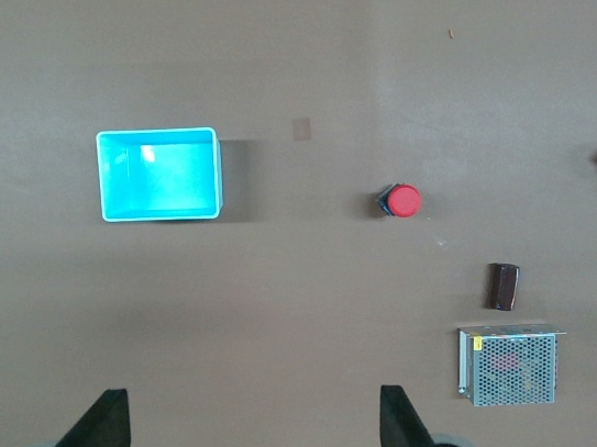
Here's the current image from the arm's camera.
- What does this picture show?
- It shows a gripper's view of a plain grey-brown surface with a few scattered objects on it, seen from above.
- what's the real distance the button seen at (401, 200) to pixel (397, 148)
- 4.0 inches.
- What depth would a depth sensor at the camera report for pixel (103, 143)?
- 20.1 inches.
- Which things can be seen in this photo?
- A bright blue tray, a red round-topped object, a small dark object, a perforated metal case and two dark gripper fingers are in view.
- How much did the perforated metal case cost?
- Can't tell from the photo.
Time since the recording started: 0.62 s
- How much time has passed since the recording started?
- 0.62 s have passed since the recording started.
